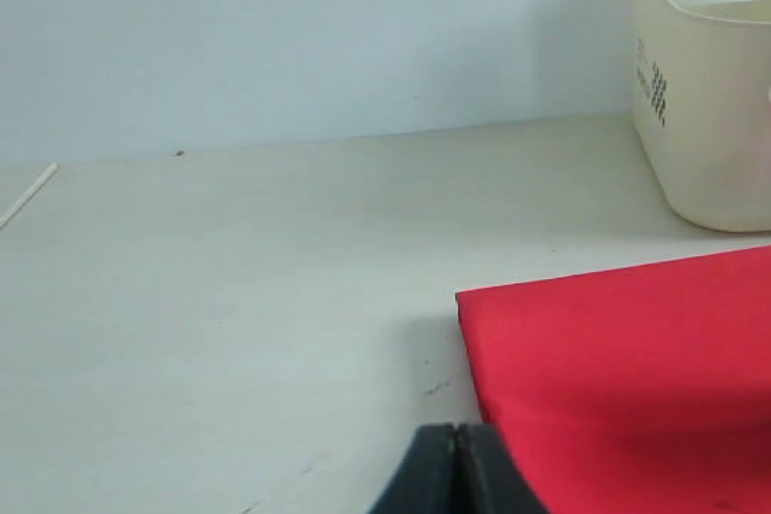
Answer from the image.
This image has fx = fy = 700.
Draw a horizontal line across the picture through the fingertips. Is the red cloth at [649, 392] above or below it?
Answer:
The red cloth at [649, 392] appears above the fingertips in the picture.
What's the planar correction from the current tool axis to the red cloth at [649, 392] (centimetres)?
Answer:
Move 9.6 cm right and 9.8 cm down.
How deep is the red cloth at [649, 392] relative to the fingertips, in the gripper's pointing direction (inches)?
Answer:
Estimated 8.1 in.
